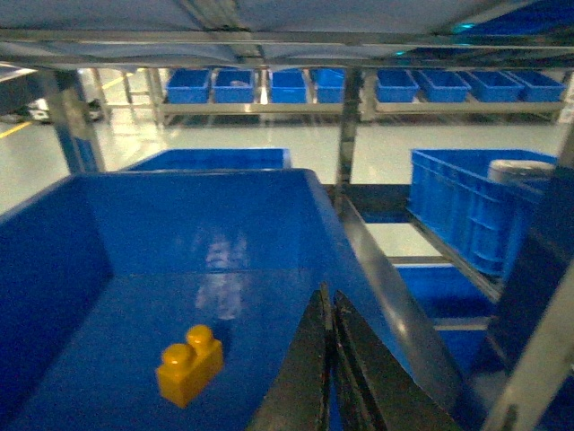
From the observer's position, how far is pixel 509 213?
57.0cm

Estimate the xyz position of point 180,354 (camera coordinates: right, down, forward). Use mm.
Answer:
(-108, 126, 346)

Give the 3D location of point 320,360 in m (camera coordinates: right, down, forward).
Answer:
(0.005, 0.027, 0.072)

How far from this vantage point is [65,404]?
1.191 ft

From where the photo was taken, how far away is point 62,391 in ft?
1.23

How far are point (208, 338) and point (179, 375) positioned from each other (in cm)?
4.5

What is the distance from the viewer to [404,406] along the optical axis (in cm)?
6.2

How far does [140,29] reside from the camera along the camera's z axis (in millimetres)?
331

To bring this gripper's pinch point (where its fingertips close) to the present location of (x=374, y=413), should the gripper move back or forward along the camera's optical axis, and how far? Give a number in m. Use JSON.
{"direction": "back", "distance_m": 0.037}

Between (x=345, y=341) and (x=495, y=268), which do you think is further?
(x=495, y=268)

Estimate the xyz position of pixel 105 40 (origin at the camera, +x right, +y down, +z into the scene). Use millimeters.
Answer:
(-178, -173, 341)

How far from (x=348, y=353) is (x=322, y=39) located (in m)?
0.35

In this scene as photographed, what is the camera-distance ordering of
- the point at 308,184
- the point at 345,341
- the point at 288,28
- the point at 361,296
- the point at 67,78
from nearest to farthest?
the point at 345,341 → the point at 361,296 → the point at 288,28 → the point at 308,184 → the point at 67,78

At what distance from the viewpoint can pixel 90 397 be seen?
1.216 ft

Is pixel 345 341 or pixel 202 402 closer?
pixel 345 341

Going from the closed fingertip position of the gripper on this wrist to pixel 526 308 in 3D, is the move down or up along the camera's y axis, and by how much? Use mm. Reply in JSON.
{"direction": "down", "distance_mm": 29}

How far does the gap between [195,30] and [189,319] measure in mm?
343

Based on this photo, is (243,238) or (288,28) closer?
(288,28)

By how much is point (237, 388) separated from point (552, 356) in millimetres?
286

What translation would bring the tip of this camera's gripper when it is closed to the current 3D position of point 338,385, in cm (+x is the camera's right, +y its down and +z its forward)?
(0.2, 1.8, -1.1)

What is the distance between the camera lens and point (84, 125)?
2.761 feet

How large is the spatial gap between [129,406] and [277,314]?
0.20 m

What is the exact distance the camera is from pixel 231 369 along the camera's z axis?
404mm

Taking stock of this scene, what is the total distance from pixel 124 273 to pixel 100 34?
35.3 centimetres

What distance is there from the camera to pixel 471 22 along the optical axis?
0.30 meters

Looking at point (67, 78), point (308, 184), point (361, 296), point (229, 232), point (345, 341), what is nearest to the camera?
point (345, 341)

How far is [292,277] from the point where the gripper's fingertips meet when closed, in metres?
0.47
